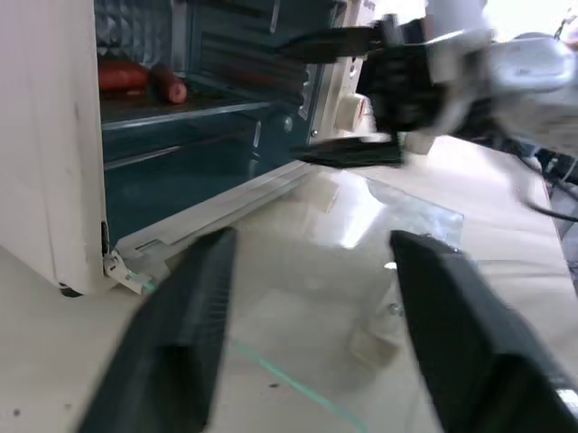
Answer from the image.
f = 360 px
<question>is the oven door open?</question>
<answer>Yes, it's open.</answer>
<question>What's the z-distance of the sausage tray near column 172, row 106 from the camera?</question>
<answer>about 13.2in</answer>
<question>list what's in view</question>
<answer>Toaster oven, open glass door, sausages, rack or tray, another robot gripper, teal string, pale tabletop, dark gripper fingers.</answer>
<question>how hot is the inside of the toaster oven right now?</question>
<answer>Can't tell from a photo.</answer>
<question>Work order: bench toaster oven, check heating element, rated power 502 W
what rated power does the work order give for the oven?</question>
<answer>The work order lists a rated power of 502 W.</answer>
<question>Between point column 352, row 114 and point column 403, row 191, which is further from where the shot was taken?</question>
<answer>point column 403, row 191</answer>
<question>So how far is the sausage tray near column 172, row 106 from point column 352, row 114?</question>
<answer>about 6.9in</answer>
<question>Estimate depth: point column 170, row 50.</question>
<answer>about 15.9in</answer>
